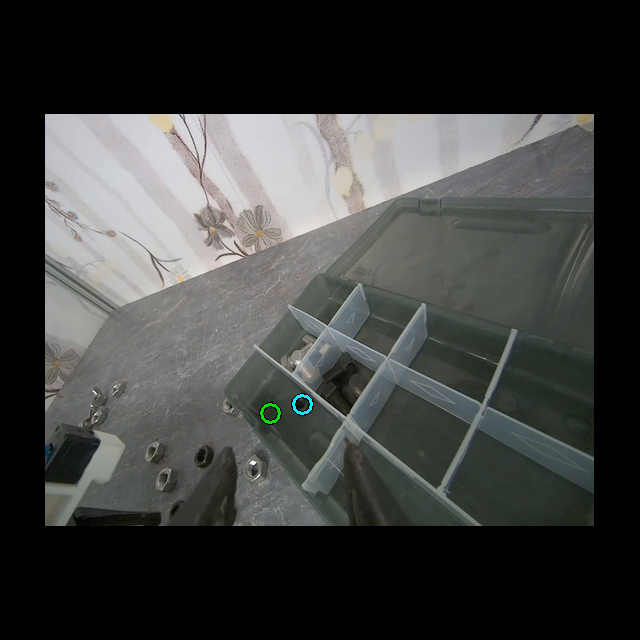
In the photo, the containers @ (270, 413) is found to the left of the gripper.
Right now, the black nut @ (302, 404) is 194 mm from the gripper tips.
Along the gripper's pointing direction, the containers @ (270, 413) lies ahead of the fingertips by 161 mm.
